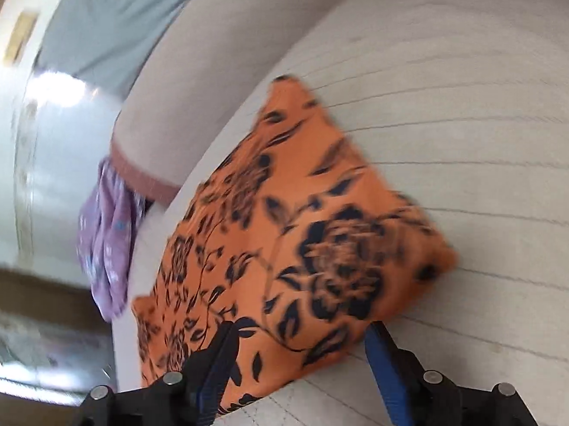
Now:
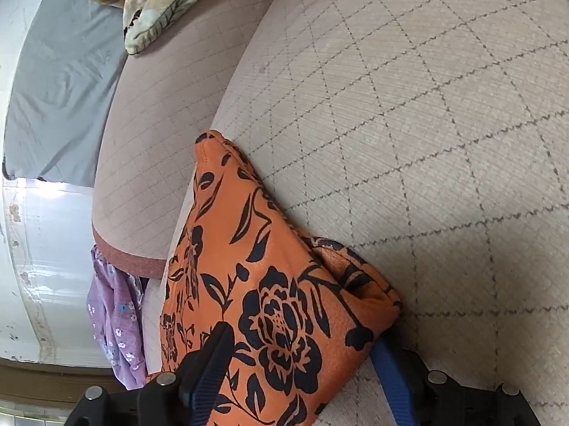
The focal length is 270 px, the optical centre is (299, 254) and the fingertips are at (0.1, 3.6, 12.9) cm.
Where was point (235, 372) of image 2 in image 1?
[275, 295]
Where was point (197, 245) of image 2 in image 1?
[264, 169]
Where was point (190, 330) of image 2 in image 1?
[216, 252]
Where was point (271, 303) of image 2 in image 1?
[340, 235]
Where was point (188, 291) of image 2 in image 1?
[224, 215]
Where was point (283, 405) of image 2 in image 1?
[322, 332]
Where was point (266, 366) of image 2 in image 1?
[313, 294]
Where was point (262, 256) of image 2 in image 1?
[343, 193]
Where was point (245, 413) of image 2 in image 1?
[272, 339]
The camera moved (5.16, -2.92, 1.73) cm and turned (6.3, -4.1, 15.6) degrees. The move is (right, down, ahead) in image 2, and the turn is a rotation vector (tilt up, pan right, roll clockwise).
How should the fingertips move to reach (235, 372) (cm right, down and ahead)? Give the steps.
Match in image 1: (275, 295)
Lens distortion: too large to triangulate
Estimated depth ≈ 16.8 cm
Right of the camera ≈ -4.4 cm
Down from the camera ≈ 8.1 cm
Offset = (right, down, depth) - fingertips = (-4.4, 8.1, 16.8) - (0.1, 3.6, 12.9) = (-4.5, 4.5, 3.9) cm
If I closed now, would that point be between the fingertips? no
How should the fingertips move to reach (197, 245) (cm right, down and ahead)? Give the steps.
Match in image 1: (264, 169)
Lens distortion: small
With the camera's turn undone = (264, 169) rotated by (-6.3, 4.1, -15.6) degrees = (267, 210)
Disparity in x = 267 - 197 = 70 px
Pixels from centre = 267 - 299 = -32 px
Depth = (focal length × move right - pixels from centre × move ahead) / disparity = (270 × 5.16 - (-32) × 1.73) / 70 = (1393.2 - (-55.36)) / 70 = 1448.56 / 70 = 20.7 cm
Right of the camera ≈ -8.2 cm
Down from the camera ≈ -0.7 cm
Offset = (right, down, depth) - fingertips = (-8.2, -0.7, 20.7) - (0.1, 3.6, 12.9) = (-8.3, -4.3, 7.8) cm
If I closed now, would that point be between the fingertips? no
